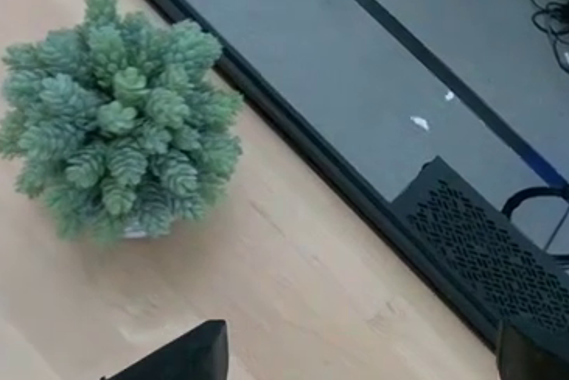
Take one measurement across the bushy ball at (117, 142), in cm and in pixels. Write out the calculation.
Real size ~ 14.3 cm
Opposite edges: (110, 239), (127, 14)
Apparent size = sqrt((127 - 110)**2 + (239 - 14)**2) = 226 px
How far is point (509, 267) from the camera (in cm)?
82.1
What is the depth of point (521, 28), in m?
1.870
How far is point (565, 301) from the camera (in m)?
0.821
